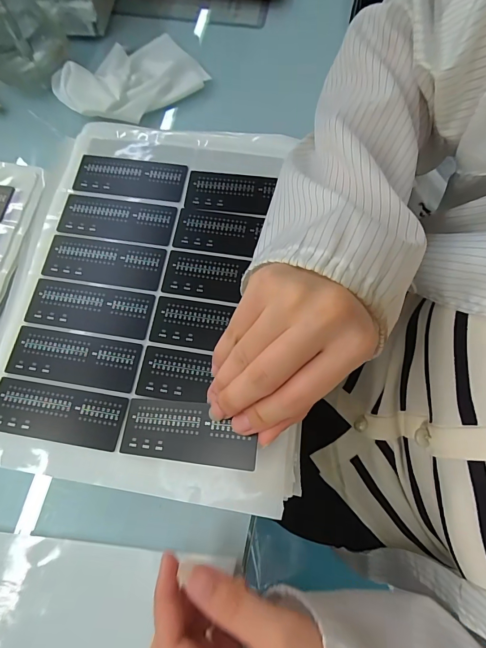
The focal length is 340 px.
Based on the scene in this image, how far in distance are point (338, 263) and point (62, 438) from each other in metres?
0.209

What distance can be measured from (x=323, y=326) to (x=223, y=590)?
155mm

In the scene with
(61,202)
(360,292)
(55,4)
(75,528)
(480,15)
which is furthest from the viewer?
(55,4)

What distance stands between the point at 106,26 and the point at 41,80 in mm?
97

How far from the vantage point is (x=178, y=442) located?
0.213 metres

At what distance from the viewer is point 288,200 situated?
0.233 metres

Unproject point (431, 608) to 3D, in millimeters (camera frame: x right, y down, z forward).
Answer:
(127, 191, 227)

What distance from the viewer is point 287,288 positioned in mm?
169

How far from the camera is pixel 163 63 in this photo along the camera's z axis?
14.36 inches

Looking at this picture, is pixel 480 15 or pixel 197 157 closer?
pixel 480 15

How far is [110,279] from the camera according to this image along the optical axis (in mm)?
263

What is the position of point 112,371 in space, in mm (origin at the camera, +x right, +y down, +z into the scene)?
(-93, 34, 242)

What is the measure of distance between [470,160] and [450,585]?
11.99 inches

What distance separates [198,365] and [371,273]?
131 millimetres

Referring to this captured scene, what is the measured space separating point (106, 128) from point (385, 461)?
39.9 cm

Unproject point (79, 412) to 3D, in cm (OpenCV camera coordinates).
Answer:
(-11.3, 6.1, 23.3)

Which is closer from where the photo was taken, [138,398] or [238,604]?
[238,604]

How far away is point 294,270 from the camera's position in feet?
0.596

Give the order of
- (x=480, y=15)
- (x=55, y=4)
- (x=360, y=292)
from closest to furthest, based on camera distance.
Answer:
(x=360, y=292)
(x=480, y=15)
(x=55, y=4)

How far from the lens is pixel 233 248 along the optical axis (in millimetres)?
266

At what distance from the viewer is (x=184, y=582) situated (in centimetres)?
18.8

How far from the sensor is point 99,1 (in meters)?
0.369

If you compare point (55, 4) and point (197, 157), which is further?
point (55, 4)
